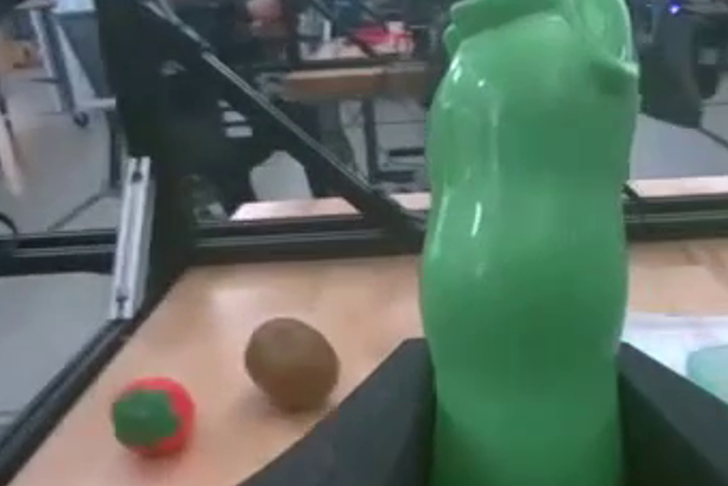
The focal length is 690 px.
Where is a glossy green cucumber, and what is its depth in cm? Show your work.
Location: (529, 255)
Edge pixels: (422, 273), (625, 282)
Apparent size = sqrt((625 - 422)**2 + (282 - 273)**2) = 203 px
Physical size ~ 2.7 cm
Depth = focal length * physical size / apparent size = 690 * 2.7 / 203 = 9.2 cm
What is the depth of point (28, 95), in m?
4.48
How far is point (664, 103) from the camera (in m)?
0.41
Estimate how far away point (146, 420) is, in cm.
38.1
